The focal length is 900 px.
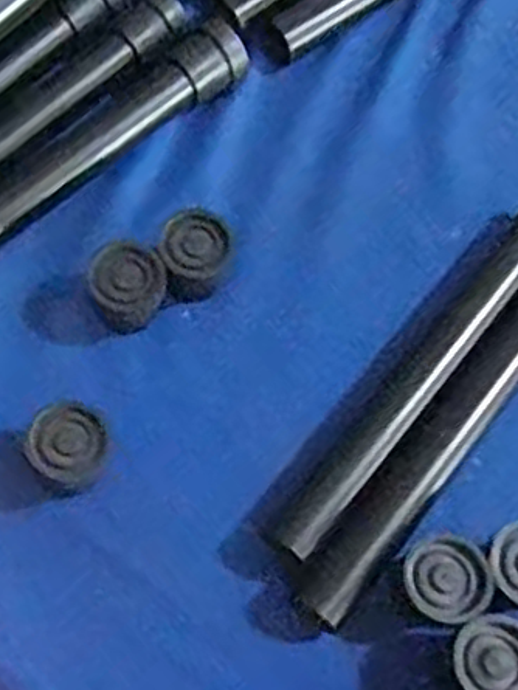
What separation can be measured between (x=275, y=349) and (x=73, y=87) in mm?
167

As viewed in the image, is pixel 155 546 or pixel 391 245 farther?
pixel 391 245

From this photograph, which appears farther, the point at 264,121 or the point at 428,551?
the point at 264,121

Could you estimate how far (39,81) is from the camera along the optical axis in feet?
1.487

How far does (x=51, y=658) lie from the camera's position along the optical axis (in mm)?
373

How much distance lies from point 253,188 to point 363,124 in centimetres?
7.1

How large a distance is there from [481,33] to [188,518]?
12.43 inches

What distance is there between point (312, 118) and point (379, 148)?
0.038 meters

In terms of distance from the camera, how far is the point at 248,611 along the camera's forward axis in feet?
1.261

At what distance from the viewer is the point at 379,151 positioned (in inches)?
19.17

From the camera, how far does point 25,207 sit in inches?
16.84

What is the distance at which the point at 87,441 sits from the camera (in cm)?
37.2

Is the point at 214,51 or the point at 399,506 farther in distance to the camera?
the point at 214,51

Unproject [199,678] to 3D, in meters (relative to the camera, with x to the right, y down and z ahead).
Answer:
(-0.025, 0.140, 0.374)

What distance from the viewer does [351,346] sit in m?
0.440

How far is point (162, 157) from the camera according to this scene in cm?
46.1

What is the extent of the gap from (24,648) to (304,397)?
0.553 ft

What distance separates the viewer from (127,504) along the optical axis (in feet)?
1.299

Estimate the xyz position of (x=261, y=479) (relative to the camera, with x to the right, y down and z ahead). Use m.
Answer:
(0.000, 0.061, 0.405)

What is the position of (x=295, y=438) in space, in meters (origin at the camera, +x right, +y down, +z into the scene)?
(0.016, 0.043, 0.416)

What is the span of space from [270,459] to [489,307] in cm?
12.4
